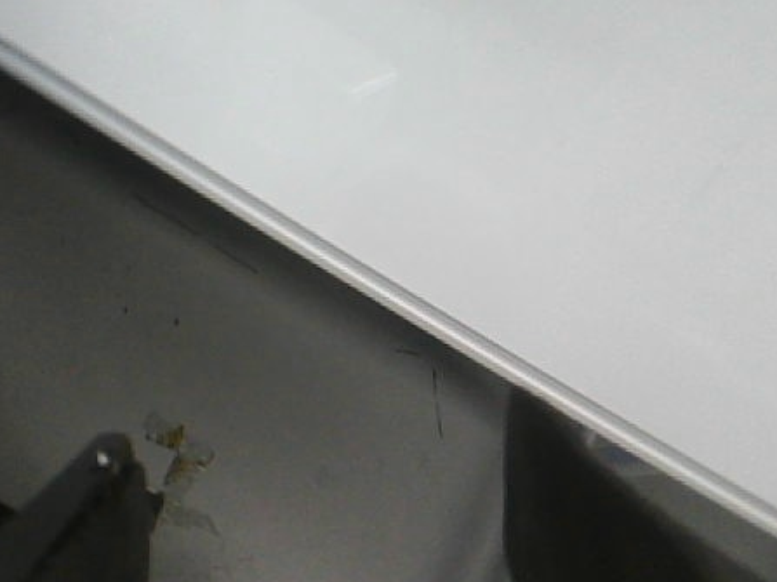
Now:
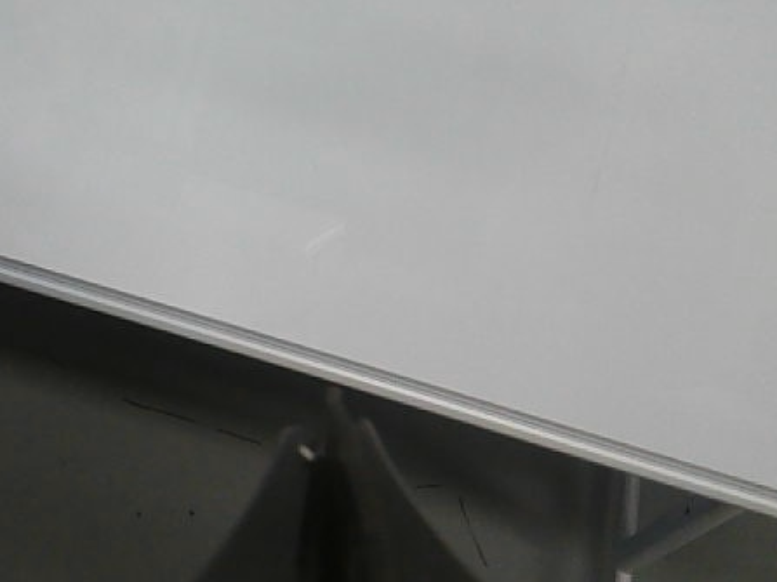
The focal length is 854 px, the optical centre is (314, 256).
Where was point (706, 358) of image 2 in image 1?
[750, 370]
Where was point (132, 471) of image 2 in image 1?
[127, 267]
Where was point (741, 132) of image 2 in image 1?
out of view
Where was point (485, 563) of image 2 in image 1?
[441, 433]
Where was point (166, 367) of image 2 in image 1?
hidden
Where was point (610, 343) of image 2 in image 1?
[658, 330]
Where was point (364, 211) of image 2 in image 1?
[445, 130]
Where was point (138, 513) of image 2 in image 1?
[125, 308]
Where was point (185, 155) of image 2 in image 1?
[267, 17]
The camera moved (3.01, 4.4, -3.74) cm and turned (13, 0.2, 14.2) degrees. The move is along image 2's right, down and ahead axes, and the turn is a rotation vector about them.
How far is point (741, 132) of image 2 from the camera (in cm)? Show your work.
In image 1: out of view, so can't triangulate
Estimated depth ≈ 40.2 cm
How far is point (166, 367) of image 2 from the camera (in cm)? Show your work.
In image 1: hidden, so can't triangulate
Estimated depth ≈ 123.7 cm
